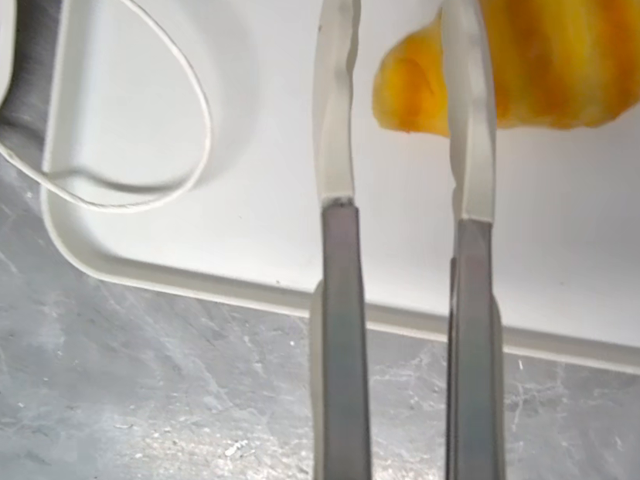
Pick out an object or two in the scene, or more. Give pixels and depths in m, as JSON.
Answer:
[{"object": "tray", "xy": [634, 270], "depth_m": 0.211}]

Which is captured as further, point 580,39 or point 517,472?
point 517,472

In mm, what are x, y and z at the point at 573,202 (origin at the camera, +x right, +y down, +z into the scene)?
(113, -16, 217)

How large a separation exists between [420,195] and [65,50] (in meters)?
0.17

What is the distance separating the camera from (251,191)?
0.806 ft

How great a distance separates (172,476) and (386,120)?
182 millimetres

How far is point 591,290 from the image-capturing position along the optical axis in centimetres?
21.5

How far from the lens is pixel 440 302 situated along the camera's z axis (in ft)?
0.75

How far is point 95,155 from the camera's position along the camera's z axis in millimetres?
261

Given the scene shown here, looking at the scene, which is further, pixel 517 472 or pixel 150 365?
pixel 150 365

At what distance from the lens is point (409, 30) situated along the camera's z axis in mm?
232

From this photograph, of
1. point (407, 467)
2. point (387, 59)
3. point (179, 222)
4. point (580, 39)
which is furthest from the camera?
point (179, 222)

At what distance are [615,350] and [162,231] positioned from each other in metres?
0.21

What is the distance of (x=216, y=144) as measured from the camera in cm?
24.9

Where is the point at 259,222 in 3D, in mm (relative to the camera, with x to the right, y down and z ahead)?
(-25, -7, 245)

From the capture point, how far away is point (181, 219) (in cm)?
25.3

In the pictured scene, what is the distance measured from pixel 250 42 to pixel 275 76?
0.02 m

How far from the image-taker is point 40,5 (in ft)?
0.89
